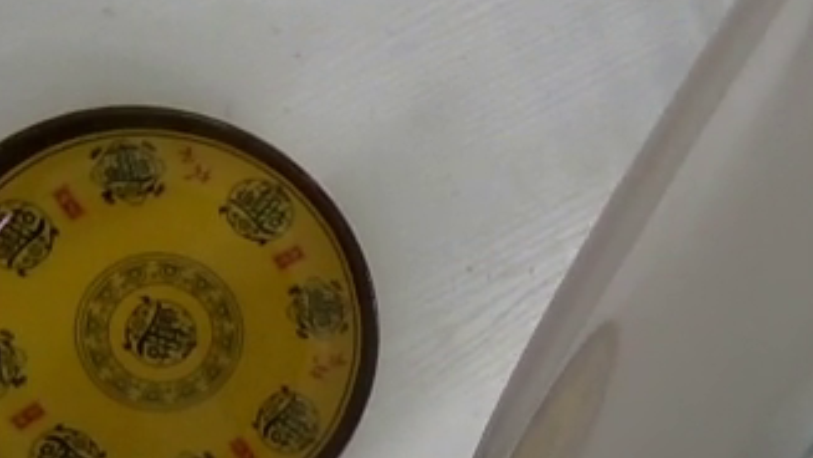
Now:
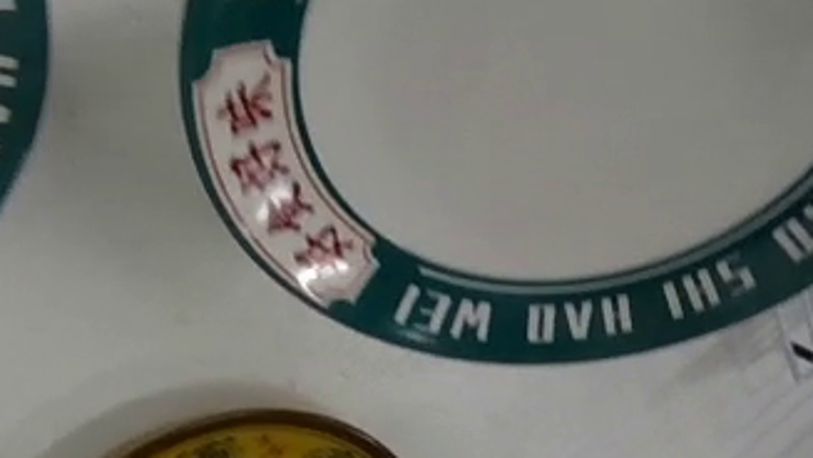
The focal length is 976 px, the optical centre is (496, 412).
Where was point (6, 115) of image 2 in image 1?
out of view
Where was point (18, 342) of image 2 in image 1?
out of view
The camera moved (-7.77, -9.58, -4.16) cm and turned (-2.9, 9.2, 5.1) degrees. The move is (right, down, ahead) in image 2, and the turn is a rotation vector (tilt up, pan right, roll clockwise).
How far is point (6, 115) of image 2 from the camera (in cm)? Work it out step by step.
Match in image 1: out of view, so can't triangulate
Estimated depth ≈ 25.7 cm
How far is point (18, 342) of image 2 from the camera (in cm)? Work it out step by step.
Match in image 1: out of view, so can't triangulate
Estimated depth ≈ 28.7 cm
